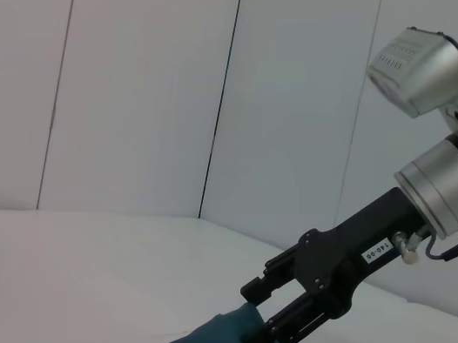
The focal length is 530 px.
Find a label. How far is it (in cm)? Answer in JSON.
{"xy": [385, 245], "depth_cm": 43.0}
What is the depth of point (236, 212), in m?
1.22
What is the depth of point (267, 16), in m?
1.22
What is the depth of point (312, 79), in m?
1.11
